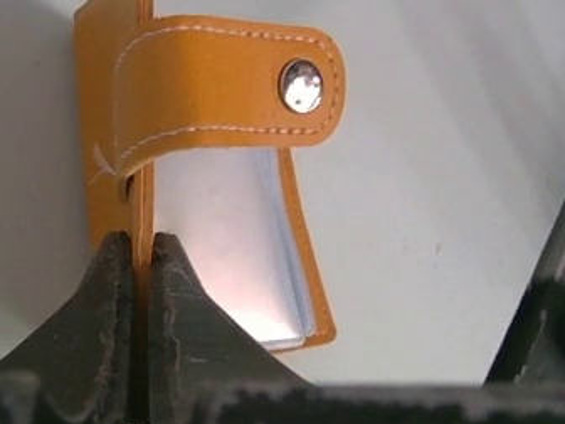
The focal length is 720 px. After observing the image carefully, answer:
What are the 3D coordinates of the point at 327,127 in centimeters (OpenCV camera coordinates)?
(0.7, -1.4, 12.4)

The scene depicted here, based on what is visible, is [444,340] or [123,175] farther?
[444,340]

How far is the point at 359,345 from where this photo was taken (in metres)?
0.270

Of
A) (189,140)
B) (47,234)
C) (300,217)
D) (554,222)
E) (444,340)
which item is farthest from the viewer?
(554,222)

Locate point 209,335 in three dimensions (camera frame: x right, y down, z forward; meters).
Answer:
(-0.010, 0.016, 0.092)

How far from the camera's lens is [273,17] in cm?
27.8

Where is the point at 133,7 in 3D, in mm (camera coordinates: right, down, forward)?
(-27, -37, 127)

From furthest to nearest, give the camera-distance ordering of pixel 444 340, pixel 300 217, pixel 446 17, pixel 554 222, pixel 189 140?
pixel 554 222 → pixel 446 17 → pixel 444 340 → pixel 300 217 → pixel 189 140

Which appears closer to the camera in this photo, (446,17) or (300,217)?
(300,217)

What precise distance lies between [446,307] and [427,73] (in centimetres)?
11.2

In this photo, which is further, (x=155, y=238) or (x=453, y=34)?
(x=453, y=34)

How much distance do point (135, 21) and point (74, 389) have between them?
7.4cm

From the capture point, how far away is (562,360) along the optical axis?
37.8 centimetres

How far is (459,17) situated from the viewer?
40.0cm

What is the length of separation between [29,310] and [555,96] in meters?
0.383

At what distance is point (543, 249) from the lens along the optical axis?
409 millimetres

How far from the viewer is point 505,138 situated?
0.401 m

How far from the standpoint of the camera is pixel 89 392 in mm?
72

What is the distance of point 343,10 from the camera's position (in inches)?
12.43

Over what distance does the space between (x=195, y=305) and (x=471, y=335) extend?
0.804ft

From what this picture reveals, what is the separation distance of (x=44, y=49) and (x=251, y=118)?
103 millimetres

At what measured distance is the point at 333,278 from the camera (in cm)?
26.7

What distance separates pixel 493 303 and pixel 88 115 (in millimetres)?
228
